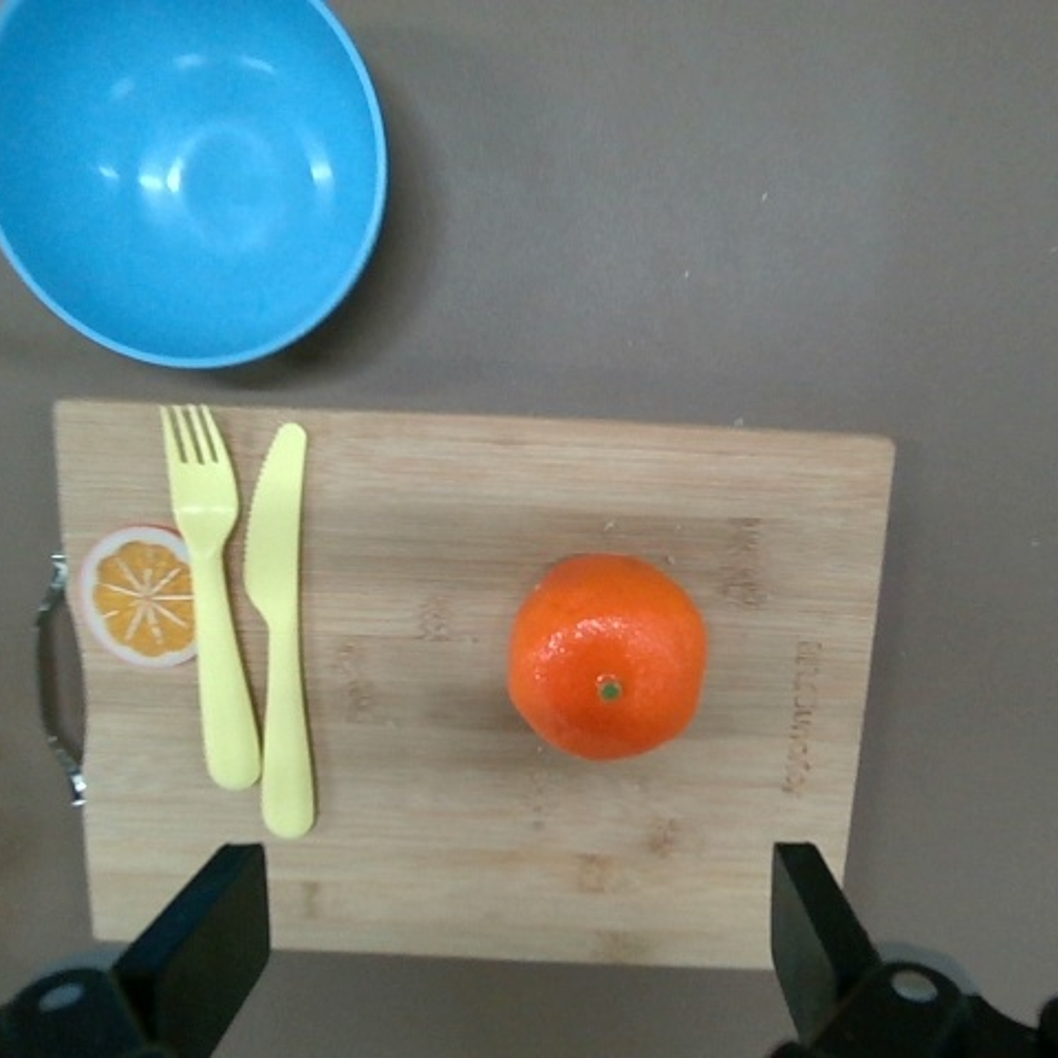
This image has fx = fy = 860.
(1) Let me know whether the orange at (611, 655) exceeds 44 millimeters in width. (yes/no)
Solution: Yes.
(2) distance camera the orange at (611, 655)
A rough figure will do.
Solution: I'd say 0.29 meters.
